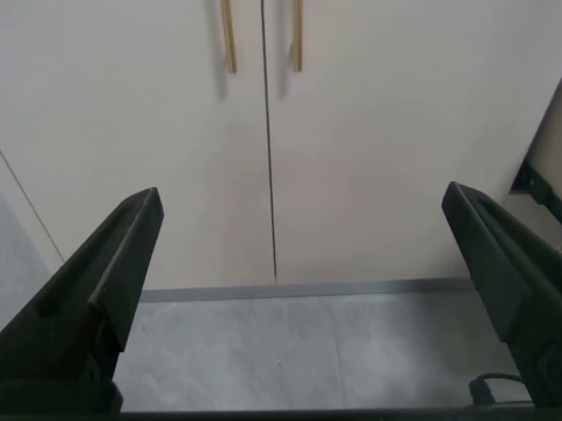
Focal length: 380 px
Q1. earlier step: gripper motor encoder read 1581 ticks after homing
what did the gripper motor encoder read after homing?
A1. it read 1581 ticks.

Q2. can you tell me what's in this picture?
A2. a robot gripper's two dark fingers are in front of a pair of closed pale cabinet doors with slim handles, above a grey floor.

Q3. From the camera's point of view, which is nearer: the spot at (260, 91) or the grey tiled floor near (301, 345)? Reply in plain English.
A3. The spot at (260, 91), it seems.

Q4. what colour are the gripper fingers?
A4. they're black.

